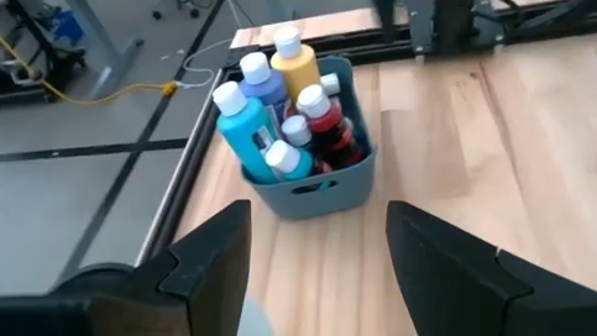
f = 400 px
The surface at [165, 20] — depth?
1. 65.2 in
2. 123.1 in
2. 123.1 in

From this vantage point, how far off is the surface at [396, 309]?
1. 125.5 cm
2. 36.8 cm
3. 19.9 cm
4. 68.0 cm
2. 36.8 cm

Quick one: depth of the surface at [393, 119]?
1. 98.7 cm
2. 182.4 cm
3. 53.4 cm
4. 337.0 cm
3. 53.4 cm

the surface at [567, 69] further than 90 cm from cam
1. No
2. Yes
1. No

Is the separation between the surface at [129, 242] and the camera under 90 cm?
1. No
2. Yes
1. No

